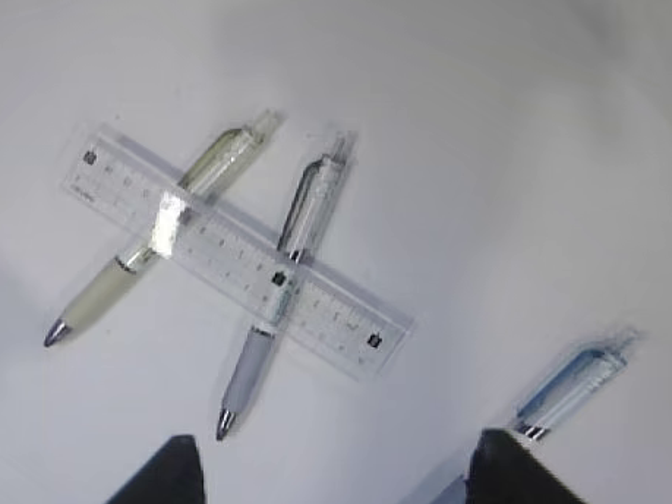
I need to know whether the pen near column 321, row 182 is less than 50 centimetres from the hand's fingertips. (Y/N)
Y

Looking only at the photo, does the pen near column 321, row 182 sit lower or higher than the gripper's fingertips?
higher

